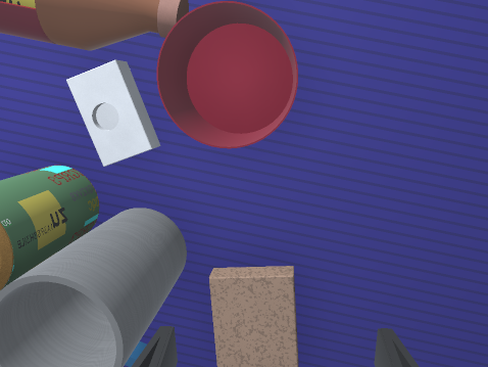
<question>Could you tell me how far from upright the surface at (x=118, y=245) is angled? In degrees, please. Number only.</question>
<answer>0</answer>
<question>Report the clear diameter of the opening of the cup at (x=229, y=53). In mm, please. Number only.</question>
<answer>89</answer>
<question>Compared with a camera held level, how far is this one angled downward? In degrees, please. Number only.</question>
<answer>76</answer>
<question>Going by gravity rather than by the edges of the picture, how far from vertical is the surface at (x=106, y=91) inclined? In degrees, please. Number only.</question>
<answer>90</answer>
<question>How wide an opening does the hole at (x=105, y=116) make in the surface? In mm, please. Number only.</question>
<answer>21</answer>
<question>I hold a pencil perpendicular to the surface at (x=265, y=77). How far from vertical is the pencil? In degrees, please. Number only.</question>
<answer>0</answer>
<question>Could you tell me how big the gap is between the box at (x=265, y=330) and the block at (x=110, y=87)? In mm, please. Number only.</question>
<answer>113</answer>
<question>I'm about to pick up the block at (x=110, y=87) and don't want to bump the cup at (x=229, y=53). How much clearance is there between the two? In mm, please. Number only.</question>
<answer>38</answer>
